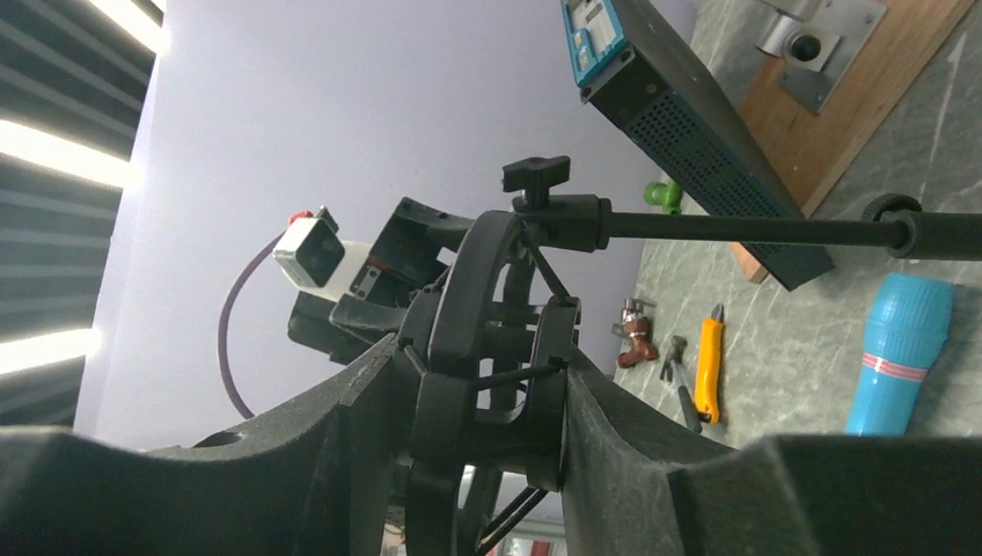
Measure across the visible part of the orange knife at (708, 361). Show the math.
Physical span: about 12.5 cm
Opposite edges: (706, 422), (710, 316)
Span in pixels = sqrt((710 - 706)^2 + (422 - 316)^2) = 106 px
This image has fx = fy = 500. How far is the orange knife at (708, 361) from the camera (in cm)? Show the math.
Depth = focal length * physical span / span in pixels = 500 * 12.5 / 106 = 59.0 cm
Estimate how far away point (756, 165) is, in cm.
43.1
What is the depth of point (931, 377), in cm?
35.0
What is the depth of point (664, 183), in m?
0.879
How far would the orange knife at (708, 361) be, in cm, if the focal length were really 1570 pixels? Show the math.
Depth = focal length * physical span / span in pixels = 1570 * 12.5 / 106 = 185.1 cm
